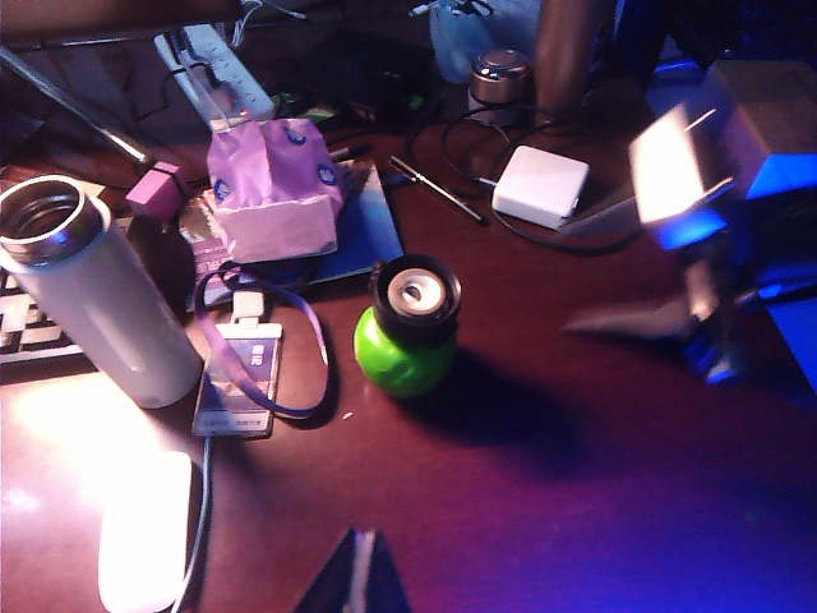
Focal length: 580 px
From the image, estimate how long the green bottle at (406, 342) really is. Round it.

approximately 0.11 m

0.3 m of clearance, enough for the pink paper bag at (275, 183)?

yes

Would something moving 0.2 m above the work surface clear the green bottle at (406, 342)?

yes

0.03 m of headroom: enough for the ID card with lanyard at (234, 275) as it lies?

yes

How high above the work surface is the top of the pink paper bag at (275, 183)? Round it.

approximately 0.10 m

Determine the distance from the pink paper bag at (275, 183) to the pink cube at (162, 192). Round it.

approximately 0.16 m

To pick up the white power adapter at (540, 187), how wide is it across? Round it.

approximately 0.08 m

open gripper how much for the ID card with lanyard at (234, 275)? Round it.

approximately 0.10 m

